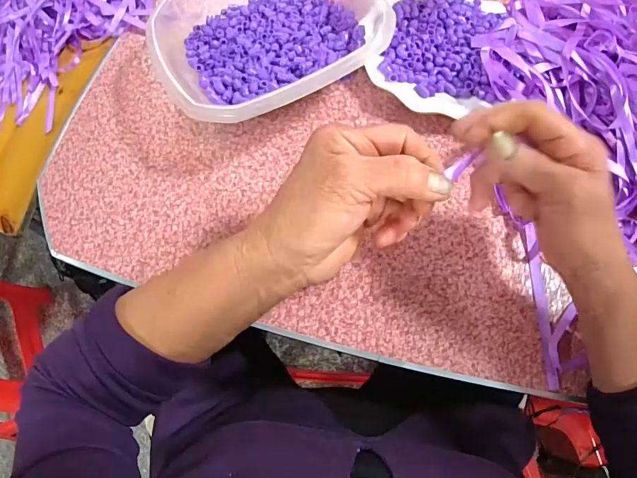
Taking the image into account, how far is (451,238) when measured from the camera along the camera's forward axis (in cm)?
35.7

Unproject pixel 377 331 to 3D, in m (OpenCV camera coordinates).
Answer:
(0.046, 0.073, 0.339)

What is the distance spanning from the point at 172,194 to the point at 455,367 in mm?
287

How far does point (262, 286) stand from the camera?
0.261m

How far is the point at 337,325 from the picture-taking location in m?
0.342

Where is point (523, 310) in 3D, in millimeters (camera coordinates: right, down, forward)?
(169, 59, 331)

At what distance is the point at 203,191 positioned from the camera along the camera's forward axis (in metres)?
0.384

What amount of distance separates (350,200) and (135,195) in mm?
246

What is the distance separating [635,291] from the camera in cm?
23.5

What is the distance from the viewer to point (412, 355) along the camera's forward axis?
329 mm

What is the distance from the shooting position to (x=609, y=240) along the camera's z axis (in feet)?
0.754

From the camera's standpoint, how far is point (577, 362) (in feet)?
1.021

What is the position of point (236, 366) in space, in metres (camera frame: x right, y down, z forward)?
(-0.100, 0.152, 0.505)

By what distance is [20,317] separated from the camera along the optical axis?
0.923m

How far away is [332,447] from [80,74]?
479 mm
